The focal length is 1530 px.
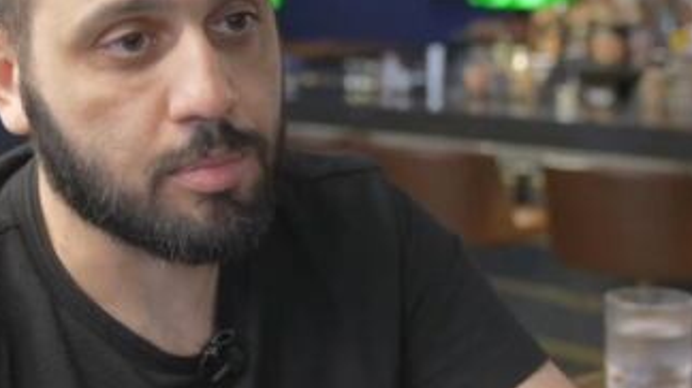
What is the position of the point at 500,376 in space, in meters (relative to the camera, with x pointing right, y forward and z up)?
(0.16, 1.55, -0.19)

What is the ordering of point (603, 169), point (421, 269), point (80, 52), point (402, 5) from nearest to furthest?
point (80, 52) < point (421, 269) < point (603, 169) < point (402, 5)

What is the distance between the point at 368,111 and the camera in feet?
18.8

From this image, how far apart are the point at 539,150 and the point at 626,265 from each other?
113cm

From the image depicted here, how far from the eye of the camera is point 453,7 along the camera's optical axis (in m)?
10.6

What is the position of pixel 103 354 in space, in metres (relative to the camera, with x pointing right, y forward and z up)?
(-0.22, 1.37, -0.14)

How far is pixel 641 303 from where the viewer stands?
1.96 meters

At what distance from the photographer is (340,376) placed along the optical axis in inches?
59.6

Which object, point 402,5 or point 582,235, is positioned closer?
point 582,235

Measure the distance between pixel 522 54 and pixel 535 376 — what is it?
4912 millimetres

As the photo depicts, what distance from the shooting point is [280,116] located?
146 cm

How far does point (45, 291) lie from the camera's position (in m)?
1.39

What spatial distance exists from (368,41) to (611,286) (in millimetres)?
6477

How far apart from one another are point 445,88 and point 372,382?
4.91 meters

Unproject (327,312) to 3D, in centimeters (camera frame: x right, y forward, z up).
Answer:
(-2, 155, -12)

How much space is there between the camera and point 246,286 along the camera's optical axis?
1.52 m

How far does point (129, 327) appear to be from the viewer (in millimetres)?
1413

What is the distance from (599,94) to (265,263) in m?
4.02

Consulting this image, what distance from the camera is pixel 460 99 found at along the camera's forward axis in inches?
229

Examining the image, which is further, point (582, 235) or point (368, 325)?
point (582, 235)

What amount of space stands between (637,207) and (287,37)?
805 centimetres

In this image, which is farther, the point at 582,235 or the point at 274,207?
the point at 582,235

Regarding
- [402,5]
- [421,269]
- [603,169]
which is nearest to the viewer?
[421,269]
